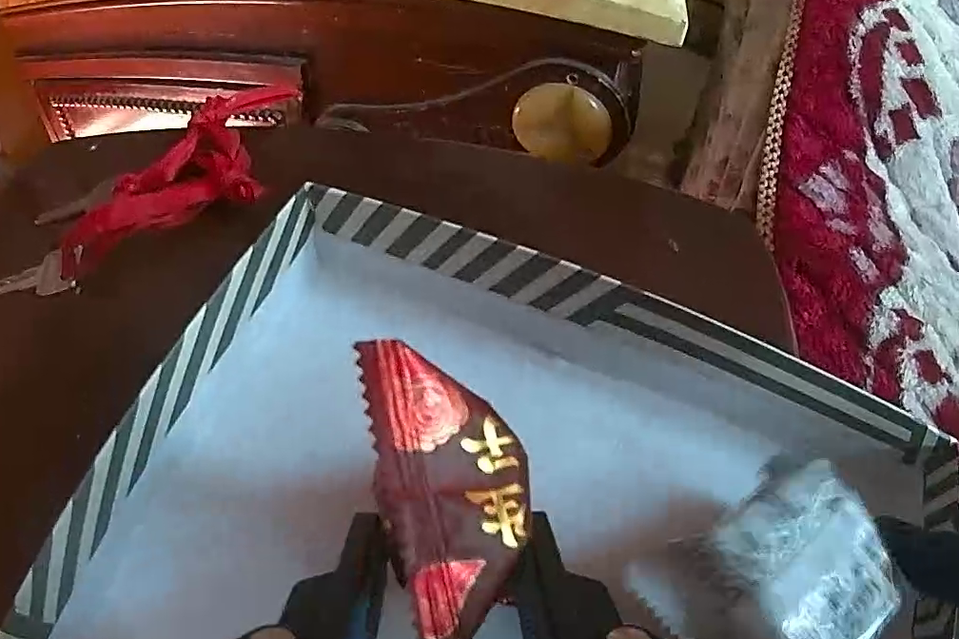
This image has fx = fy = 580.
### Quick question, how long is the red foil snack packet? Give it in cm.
4.6 cm.

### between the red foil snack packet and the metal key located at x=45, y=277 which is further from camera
The metal key.

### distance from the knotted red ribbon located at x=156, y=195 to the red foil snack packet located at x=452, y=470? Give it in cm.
17.6 cm.

